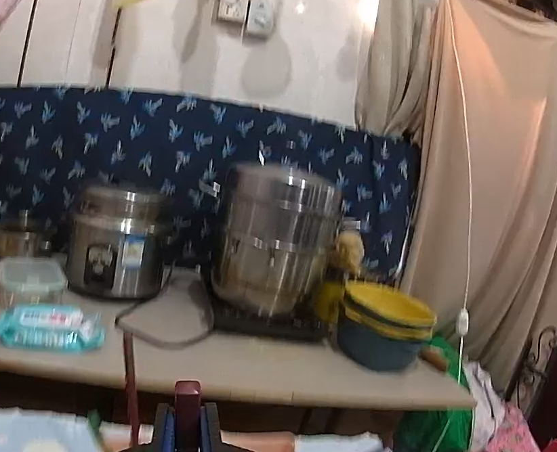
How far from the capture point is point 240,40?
1.249 m

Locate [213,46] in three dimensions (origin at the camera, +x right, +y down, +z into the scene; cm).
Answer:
(-17.5, -57.6, 122.9)

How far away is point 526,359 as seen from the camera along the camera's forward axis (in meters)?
1.215

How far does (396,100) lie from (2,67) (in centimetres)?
124.9

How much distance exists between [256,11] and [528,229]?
1.110 metres

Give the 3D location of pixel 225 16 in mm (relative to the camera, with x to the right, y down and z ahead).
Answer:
(-130, -664, 1189)

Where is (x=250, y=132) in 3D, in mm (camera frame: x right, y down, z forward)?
(-73, -270, 1187)

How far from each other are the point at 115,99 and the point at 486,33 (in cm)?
120.6

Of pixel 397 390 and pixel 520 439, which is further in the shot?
pixel 520 439

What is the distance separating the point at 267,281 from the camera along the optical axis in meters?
0.894

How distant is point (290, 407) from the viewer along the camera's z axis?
84.8 centimetres

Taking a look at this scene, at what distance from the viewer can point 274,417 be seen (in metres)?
0.837

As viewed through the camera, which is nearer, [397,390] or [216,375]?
[216,375]

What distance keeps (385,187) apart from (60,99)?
3.220 ft

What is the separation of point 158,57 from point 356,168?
69.1 centimetres

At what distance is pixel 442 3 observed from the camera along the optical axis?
3.803ft

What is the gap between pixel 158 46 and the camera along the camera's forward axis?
118.0cm

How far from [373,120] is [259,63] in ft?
1.352

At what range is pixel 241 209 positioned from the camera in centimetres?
89.5

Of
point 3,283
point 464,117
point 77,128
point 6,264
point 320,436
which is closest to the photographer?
point 3,283

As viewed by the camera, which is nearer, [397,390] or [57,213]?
[397,390]

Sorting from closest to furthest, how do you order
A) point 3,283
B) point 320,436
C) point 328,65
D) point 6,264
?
point 3,283 < point 6,264 < point 320,436 < point 328,65

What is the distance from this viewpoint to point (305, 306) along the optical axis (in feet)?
3.217
